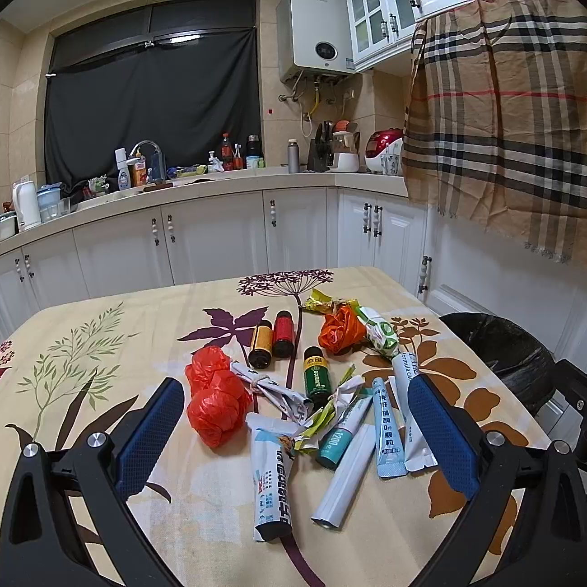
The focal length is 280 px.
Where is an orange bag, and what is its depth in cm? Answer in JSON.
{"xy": [342, 328], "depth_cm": 27.8}
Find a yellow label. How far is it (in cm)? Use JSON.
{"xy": [314, 361], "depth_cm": 25.2}
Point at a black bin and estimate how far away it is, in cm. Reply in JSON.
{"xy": [507, 349], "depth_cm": 43.5}
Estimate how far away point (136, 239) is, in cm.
100.3
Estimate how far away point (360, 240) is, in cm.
110.7
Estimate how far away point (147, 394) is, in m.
0.239
